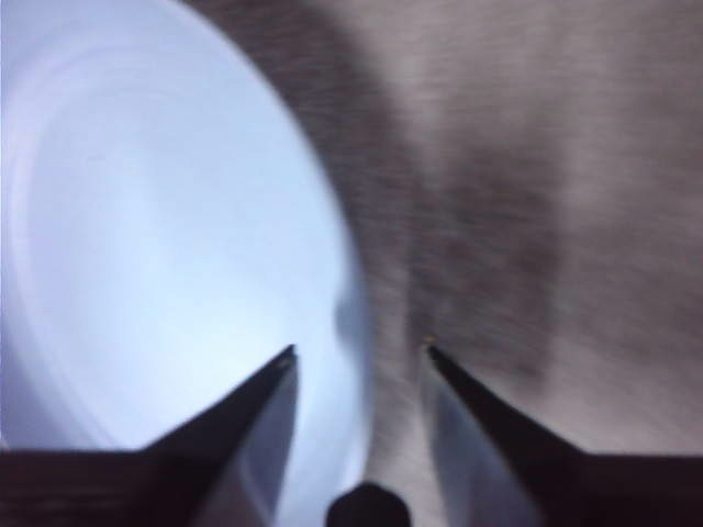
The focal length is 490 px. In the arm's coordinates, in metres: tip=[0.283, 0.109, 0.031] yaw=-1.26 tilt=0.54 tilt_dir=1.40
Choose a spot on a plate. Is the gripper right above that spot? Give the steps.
Plate: pixel (132, 240)
Going straight down, the gripper lands at: (400, 355)
Gap right in the picture ≈ -0.102 m
Gap up in the picture ≈ 0.029 m
Picture right, in the arm's axes = (cos(yaw), sin(yaw)) = (cos(-1.26), sin(-1.26)) = (0.306, -0.952)
Picture up, in the arm's axes = (-sin(yaw), cos(yaw)) = (0.952, 0.306)
Move = gap right × picture right + gap up × picture up = -0.102 × (0.306, -0.952) + 0.029 × (0.952, 0.306) = (-0.004, 0.106) m
Target = tip + move = (0.283, 0.109) + (-0.004, 0.106) = (0.279, 0.215) m
Length of the move = √((-0.004)² + 0.106²) = 0.106 m
Lined up (within 0.02 m)? 0.106 ≥ 0.02, so no
